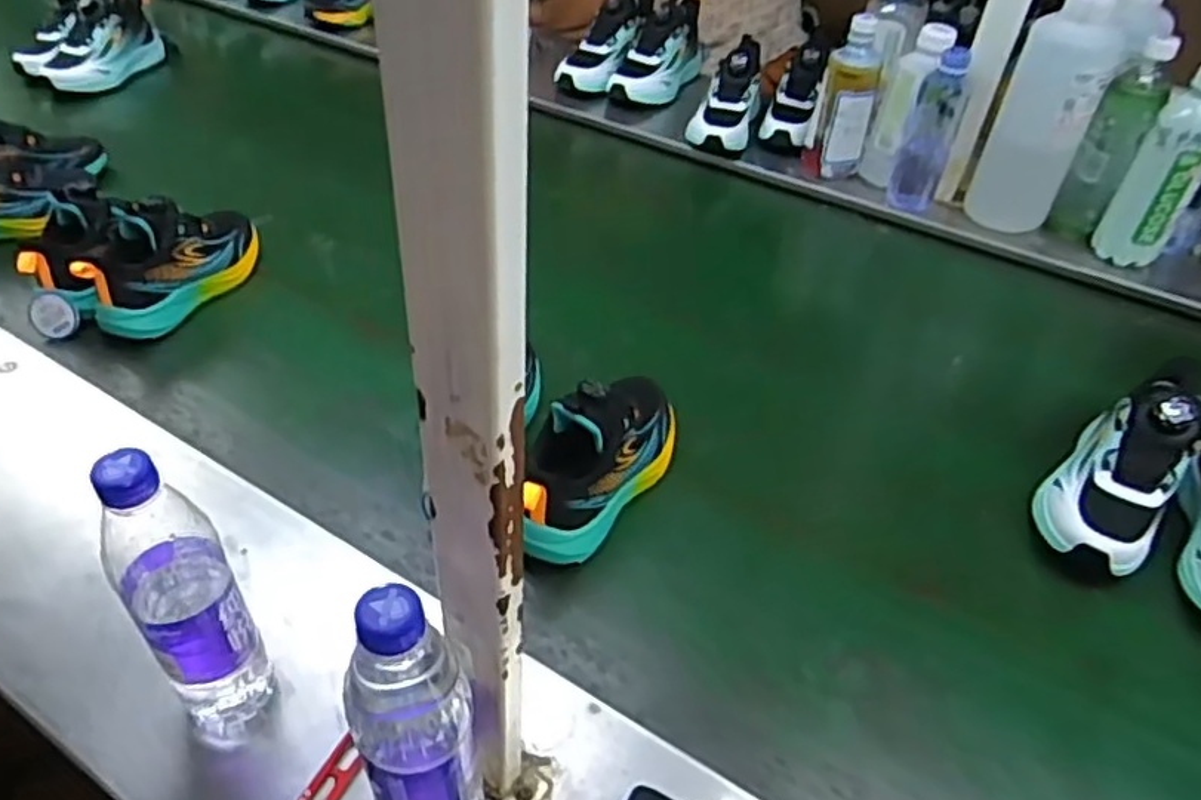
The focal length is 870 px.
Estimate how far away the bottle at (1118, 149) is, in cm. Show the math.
Endpoints: (1171, 35), (1058, 235)
Actual size ≈ 26.7 cm
Size in pixels = sqrt((1171 - 1058)^2 + (235 - 35)^2) = 230 px
Depth = focal length * actual size / size in pixels = 870 * 26.7 / 230 = 101.0 cm
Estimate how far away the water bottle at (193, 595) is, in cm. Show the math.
Endpoints: (99, 457), (255, 717)
Actual size ≈ 18.5 cm
Size in pixels = sqrt((255 - 99)^2 + (717 - 457)^2) = 303 px
Depth = focal length * actual size / size in pixels = 870 * 18.5 / 303 = 53.1 cm
